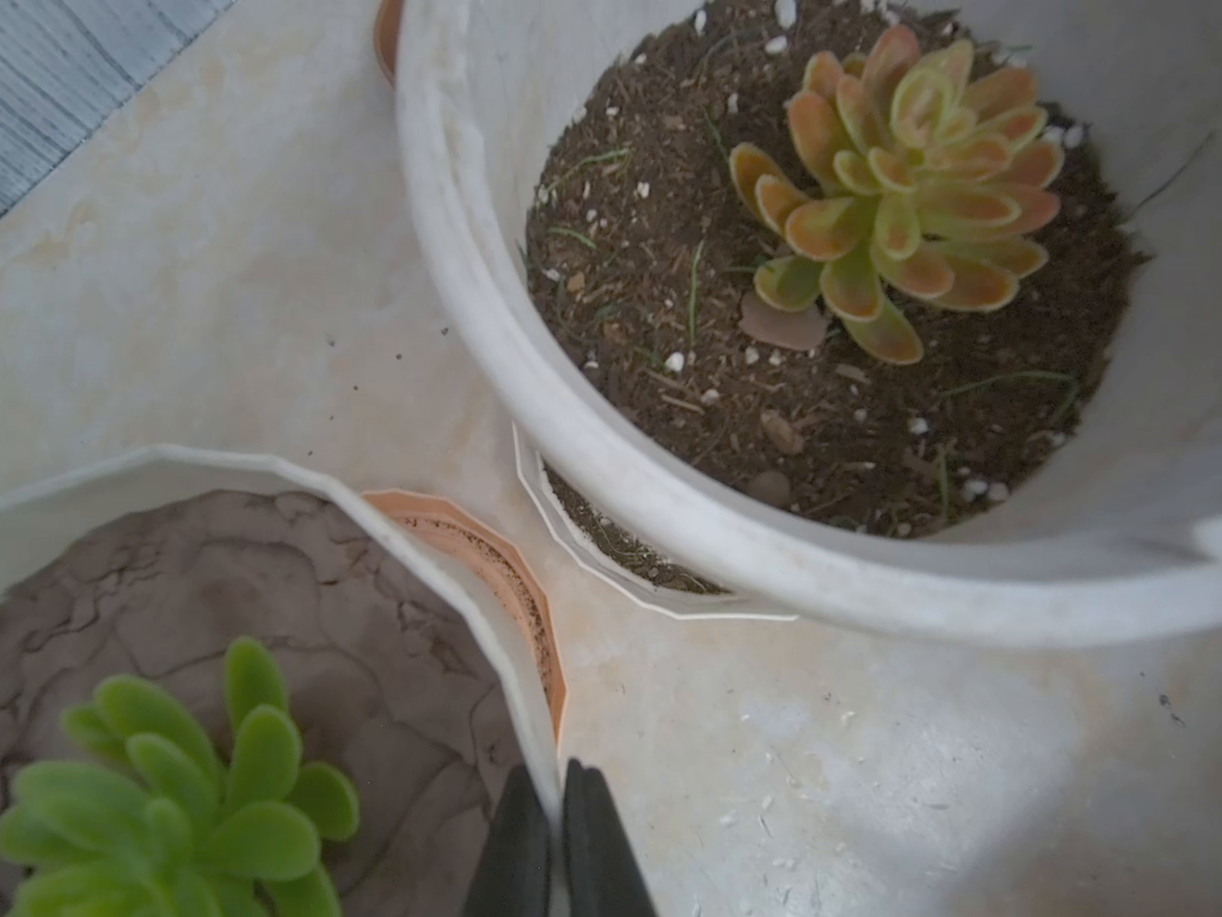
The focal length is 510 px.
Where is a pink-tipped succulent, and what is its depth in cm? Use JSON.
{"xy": [923, 151], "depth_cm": 10.3}
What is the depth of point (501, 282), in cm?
7.6
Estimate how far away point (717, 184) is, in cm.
12.2
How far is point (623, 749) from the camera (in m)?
0.19
